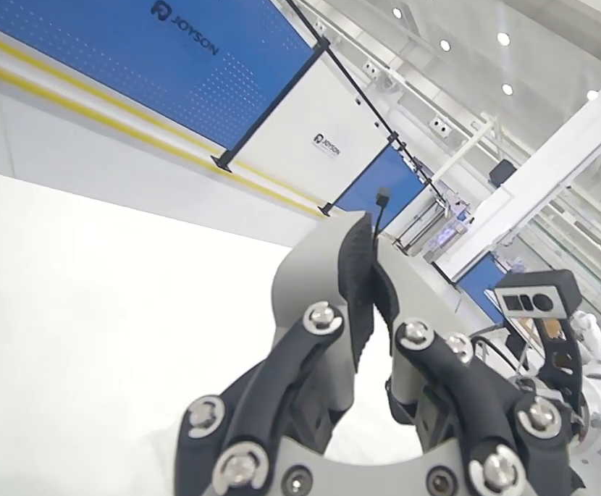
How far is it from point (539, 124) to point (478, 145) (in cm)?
97.2

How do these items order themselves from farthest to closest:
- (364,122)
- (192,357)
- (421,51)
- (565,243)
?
(421,51) > (565,243) > (364,122) > (192,357)

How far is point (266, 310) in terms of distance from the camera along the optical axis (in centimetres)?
50.4

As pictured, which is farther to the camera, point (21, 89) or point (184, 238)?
point (21, 89)

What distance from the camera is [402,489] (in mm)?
55

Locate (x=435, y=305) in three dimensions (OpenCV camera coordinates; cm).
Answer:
(3.9, 1.7, 9.6)

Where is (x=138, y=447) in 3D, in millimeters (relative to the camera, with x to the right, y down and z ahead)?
(-113, 140, 263)

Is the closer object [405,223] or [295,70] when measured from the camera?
[295,70]

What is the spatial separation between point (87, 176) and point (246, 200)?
1.108m

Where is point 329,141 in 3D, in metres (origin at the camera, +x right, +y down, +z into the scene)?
(0.254, -0.928, 2.996)

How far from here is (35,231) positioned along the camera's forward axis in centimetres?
34.1

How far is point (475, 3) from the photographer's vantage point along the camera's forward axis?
463.4 centimetres

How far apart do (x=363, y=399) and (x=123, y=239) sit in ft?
1.225

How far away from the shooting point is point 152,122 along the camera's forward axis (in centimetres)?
223.4

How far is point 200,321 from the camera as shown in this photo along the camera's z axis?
401 millimetres

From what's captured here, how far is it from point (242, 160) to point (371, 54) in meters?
4.415

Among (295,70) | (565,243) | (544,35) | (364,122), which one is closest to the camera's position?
(295,70)

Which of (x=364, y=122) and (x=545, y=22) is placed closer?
(x=364, y=122)

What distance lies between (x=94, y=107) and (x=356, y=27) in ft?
18.018

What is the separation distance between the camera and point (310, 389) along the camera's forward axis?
8.4 cm

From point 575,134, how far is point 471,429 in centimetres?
544.4

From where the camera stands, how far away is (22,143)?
1431 millimetres

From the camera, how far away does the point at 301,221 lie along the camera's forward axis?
3068 mm
